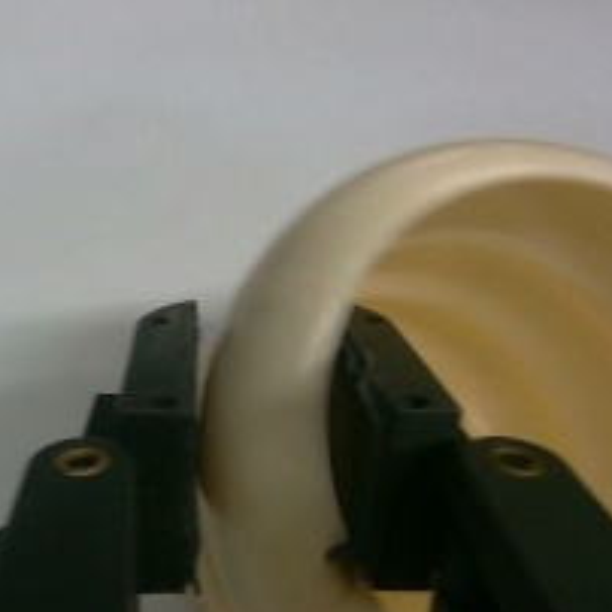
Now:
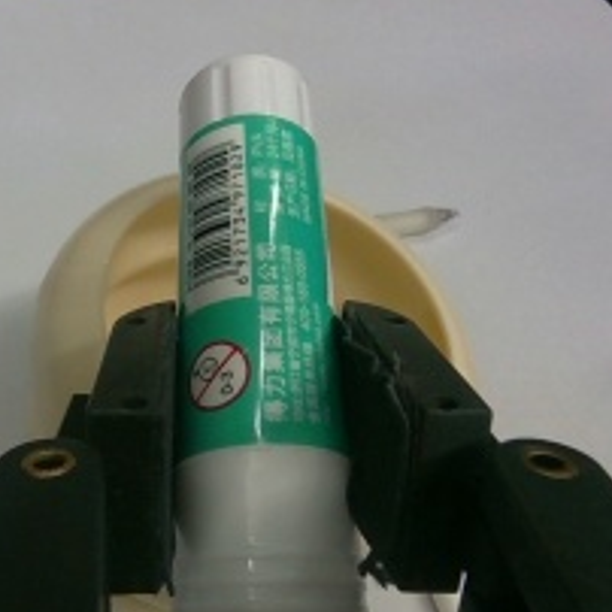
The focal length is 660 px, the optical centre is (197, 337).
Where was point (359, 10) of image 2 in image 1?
[564, 35]
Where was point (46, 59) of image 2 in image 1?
[234, 28]
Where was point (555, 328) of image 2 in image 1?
out of view
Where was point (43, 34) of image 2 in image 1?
[234, 5]
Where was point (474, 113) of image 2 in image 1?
out of view
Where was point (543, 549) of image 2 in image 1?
on the gripper
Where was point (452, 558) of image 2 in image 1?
on the gripper
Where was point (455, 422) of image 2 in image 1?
on the gripper
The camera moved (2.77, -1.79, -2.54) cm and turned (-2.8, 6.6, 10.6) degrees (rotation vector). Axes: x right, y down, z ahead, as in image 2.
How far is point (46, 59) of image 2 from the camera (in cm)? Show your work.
Same point in image 1: (234, 28)
Lens distortion: small
Corrected for the turn = (234, 28) rotated by (2.8, -6.6, -10.6) degrees = (96, -8)
Shift in y = -8 - 59 = -67 px
Pixels from centre = -8 - 337 = -345 px
Depth = (focal length * move down - pixels from centre * move ahead) / shift = (660 * (-1.79) - (-345) * (-2.54)) / (-67) = (-1181.4 - 876.3) / (-67) = -2057.7 / (-67) = 30.7 cm
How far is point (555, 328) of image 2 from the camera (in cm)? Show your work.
Same point in image 1: out of view, so can't triangulate
Depth by eye: about 30.1 cm
